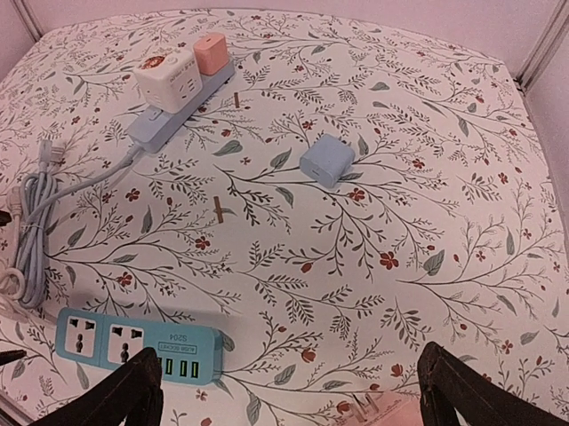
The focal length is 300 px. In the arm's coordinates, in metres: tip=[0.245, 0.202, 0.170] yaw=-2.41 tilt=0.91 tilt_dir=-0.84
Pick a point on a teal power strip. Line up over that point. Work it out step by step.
Teal power strip: pixel (101, 341)
Where the gripper would land: (290, 360)
Error right in the image ≈ -0.161 m
Error up in the image ≈ 0.005 m
Image right, in the arm's axes = (cos(yaw), sin(yaw)) = (cos(-2.41), sin(-2.41)) = (-0.744, -0.668)
Image up, in the arm's axes = (-sin(yaw), cos(yaw)) = (0.668, -0.744)
Move = error right × image right + error up × image up = -0.161 × (-0.744, -0.668) + 0.005 × (0.668, -0.744) = (0.123, 0.104) m
Target = tip + move = (0.245, 0.202) + (0.123, 0.104) = (0.368, 0.306) m
Distance to move = √(0.123² + 0.104²) = 0.161 m
Lined up already (within 0.02 m)? 0.161 ≥ 0.02, so no
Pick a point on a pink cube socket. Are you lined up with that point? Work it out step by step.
Pink cube socket: pixel (210, 49)
Where the gripper would land: (290, 360)
Error right in the image ≈ -0.086 m
Error up in the image ≈ 0.329 m
Image right, in the arm's axes = (cos(yaw), sin(yaw)) = (cos(-2.41), sin(-2.41)) = (-0.744, -0.668)
Image up, in the arm's axes = (-sin(yaw), cos(yaw)) = (0.668, -0.744)
Move = error right × image right + error up × image up = -0.086 × (-0.744, -0.668) + 0.329 × (0.668, -0.744) = (0.284, -0.187) m
Target = tip + move = (0.245, 0.202) + (0.284, -0.187) = (0.529, 0.015) m
Distance to move = √(0.284² + (-0.187)²) = 0.340 m
Lined up (within 0.02 m)? 0.340 ≥ 0.02, so no
